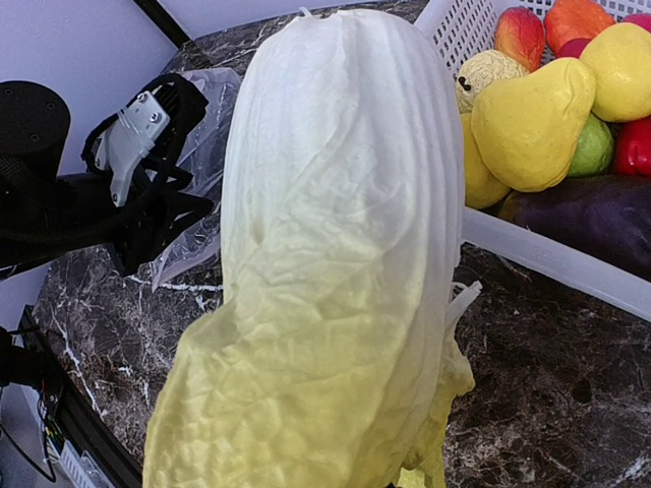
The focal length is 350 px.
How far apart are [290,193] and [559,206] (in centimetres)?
18.2

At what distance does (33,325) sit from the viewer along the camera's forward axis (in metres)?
0.503

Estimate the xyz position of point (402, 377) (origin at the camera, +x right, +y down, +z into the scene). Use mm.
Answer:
(17, 26, 62)

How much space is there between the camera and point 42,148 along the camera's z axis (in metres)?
0.125

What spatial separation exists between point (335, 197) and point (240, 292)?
0.094ft

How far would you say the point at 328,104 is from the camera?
77 mm

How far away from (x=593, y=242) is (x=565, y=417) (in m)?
0.121

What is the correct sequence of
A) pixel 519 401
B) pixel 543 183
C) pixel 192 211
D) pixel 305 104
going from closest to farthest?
1. pixel 305 104
2. pixel 543 183
3. pixel 519 401
4. pixel 192 211

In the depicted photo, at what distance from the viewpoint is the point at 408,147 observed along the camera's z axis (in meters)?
0.076

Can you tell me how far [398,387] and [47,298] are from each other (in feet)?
2.291

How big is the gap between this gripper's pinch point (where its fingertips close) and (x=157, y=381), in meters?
0.306

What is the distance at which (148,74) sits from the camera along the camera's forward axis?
0.700m

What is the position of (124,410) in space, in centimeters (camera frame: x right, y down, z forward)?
(-22.3, 19.3, 33.3)

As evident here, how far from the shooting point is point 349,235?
0.223 feet

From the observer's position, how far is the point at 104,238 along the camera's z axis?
0.725 feet

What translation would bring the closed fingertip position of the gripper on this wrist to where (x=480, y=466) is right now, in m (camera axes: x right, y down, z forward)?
(0.112, 0.100, 0.094)

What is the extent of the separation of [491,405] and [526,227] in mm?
123

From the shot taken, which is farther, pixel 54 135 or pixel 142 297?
pixel 142 297

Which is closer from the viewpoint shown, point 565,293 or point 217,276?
point 565,293

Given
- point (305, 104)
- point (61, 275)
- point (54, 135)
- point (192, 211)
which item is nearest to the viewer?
point (305, 104)

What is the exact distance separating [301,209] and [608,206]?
0.616 ft

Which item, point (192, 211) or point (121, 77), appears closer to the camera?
point (192, 211)

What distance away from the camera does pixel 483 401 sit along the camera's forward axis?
20.7 centimetres

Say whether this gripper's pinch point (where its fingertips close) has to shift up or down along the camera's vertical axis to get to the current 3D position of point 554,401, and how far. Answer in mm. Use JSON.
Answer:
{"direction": "down", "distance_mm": 55}

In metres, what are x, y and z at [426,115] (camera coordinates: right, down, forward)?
(0.028, -0.033, 0.082)

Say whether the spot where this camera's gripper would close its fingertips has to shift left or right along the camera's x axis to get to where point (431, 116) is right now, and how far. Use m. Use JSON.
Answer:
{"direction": "right", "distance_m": 0.029}

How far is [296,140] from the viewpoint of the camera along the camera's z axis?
7.8 centimetres
